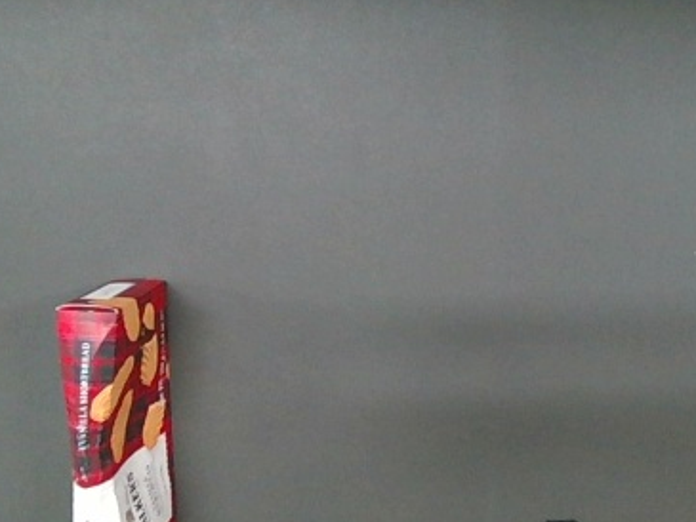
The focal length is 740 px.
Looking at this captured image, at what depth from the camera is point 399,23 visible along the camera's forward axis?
520 millimetres

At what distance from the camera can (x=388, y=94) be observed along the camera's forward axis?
526mm

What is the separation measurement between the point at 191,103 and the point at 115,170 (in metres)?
0.073

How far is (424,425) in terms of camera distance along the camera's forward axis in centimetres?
55.4

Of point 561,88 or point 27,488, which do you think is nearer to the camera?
point 561,88

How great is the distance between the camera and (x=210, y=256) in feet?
1.776

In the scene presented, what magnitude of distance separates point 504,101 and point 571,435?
0.832ft

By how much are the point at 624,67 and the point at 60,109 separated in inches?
15.70

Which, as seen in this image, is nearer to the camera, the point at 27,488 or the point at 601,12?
the point at 601,12

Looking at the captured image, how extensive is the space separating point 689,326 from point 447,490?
220 mm

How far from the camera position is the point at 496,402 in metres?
0.550

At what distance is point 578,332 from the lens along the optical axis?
54.2 cm

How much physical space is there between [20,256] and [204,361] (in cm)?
15.2

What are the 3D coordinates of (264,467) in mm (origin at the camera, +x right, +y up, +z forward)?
(-64, -158, 560)

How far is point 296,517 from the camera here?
1.850ft

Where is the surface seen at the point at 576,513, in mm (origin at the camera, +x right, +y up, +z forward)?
(187, -207, 589)

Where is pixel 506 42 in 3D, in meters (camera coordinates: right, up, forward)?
(0.111, 0.152, 0.520)

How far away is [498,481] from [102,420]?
0.295 metres

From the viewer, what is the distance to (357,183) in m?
0.534

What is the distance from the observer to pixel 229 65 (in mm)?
526
